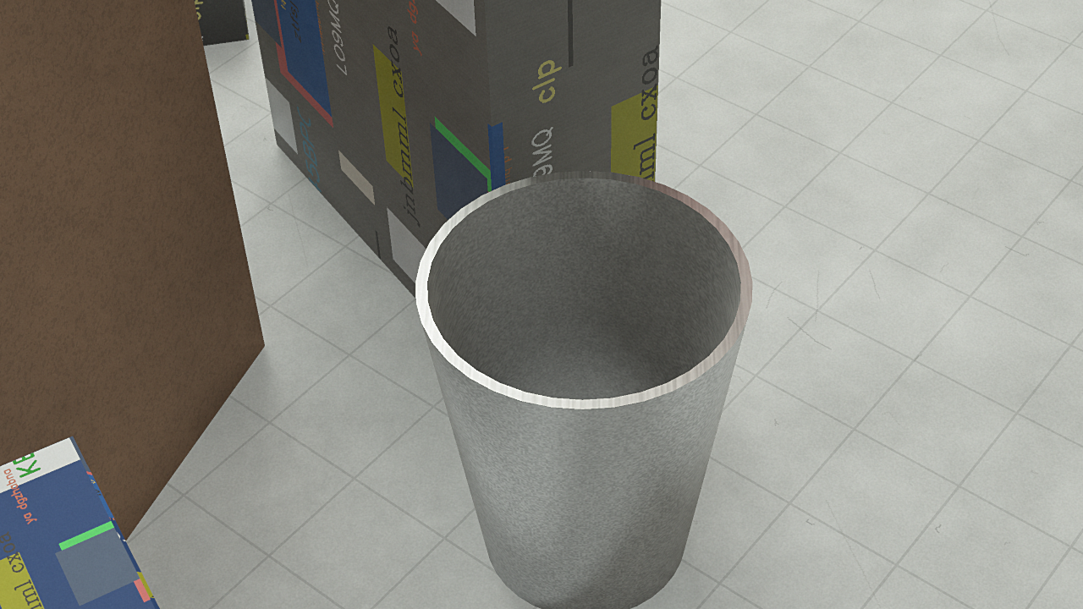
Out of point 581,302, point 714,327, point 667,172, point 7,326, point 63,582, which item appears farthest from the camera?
point 667,172

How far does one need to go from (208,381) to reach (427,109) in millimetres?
116

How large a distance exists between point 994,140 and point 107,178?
1.127ft

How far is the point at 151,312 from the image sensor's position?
0.50 metres

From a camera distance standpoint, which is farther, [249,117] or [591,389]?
[249,117]

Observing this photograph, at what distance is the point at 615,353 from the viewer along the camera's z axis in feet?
1.66

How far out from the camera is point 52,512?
31.7 centimetres

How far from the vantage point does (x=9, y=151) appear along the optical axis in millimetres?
411

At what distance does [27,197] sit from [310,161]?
20.4cm

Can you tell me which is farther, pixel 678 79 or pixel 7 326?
pixel 678 79

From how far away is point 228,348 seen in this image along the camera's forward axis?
54.9cm

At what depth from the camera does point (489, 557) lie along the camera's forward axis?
1.666 ft

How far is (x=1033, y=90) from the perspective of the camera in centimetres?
66.1

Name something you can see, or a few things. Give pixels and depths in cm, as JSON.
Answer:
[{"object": "cup", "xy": [585, 330], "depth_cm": 50.1}]

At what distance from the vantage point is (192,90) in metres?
0.48

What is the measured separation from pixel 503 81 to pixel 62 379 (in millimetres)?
145

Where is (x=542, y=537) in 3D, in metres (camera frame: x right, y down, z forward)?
(0.000, 0.064, 0.462)

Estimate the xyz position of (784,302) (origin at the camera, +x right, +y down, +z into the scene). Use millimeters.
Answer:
(84, -1, 583)
